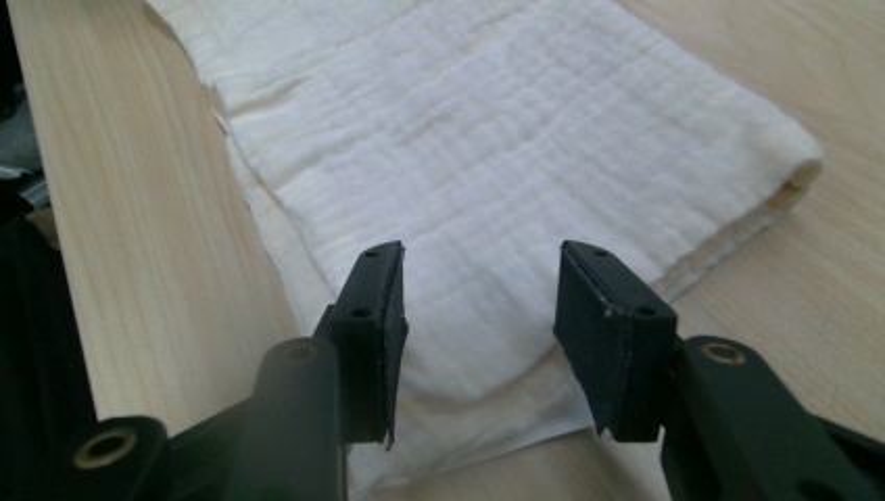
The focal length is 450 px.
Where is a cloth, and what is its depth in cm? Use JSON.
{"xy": [501, 134], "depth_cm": 15.4}
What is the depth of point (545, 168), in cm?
14.5
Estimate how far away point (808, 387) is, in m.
0.106
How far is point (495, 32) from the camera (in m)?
0.177
